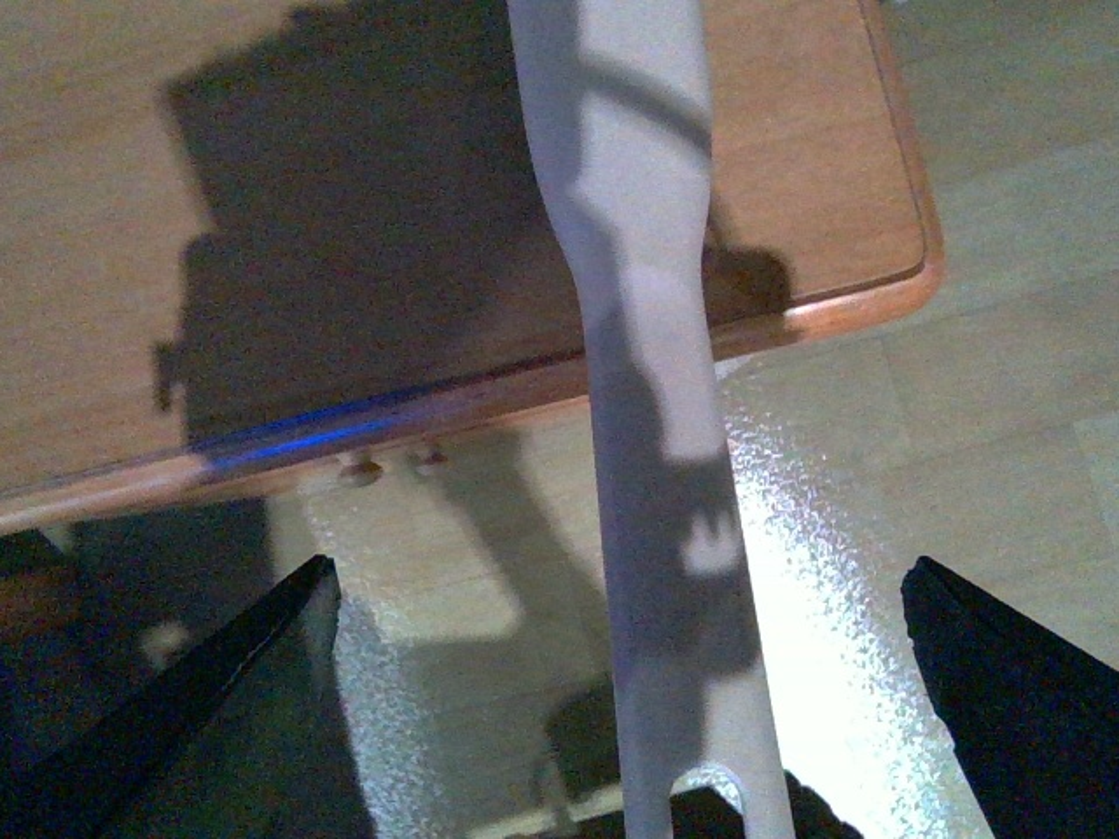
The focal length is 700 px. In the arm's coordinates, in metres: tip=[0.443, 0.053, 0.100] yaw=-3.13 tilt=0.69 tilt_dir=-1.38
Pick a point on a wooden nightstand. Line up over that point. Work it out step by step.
Wooden nightstand: pixel (264, 173)
Where the gripper would land: (620, 576)
Offset right in the picture ≈ -0.107 m
Offset up in the picture ≈ 0.111 m
Picture right, in the arm's axes = (cos(yaw), sin(yaw)) = (cos(-3.13), sin(-3.13)) = (-1.000, -0.012)
Picture up, in the arm's axes = (-sin(yaw), cos(yaw)) = (0.012, -1.000)
Move = offset right · picture right + offset up · picture up = -0.107 · (-1.000, -0.012) + 0.111 · (0.012, -1.000) = (0.108, -0.110) m
Goal = tip + move = (0.443, 0.053) + (0.108, -0.110) = (0.551, -0.057) m
Length of the move = √(0.108² + (-0.110)²) = 0.154 m
Lined up before the move (within 0.02 m)? 0.154 ≥ 0.02, so no
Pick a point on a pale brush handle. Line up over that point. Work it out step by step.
Pale brush handle: pixel (637, 350)
Where the gripper would land: (620, 576)
Offset right in the picture ≈ 0.003 m
Offset up in the picture ≈ 0.042 m
Picture right, in the arm's axes = (cos(yaw), sin(yaw)) = (cos(-3.13), sin(-3.13)) = (-1.000, -0.012)
Picture up, in the arm's axes = (-sin(yaw), cos(yaw)) = (0.012, -1.000)
Move = offset right · picture right + offset up · picture up = 0.003 · (-1.000, -0.012) + 0.042 · (0.012, -1.000) = (-0.002, -0.042) m
Goal = tip + move = (0.443, 0.053) + (-0.002, -0.042) = (0.441, 0.011) m
Length of the move = √((-0.002)² + (-0.042)²) = 0.042 m
Lined up before the move (within 0.02 m)? 0.042 ≥ 0.02, so no
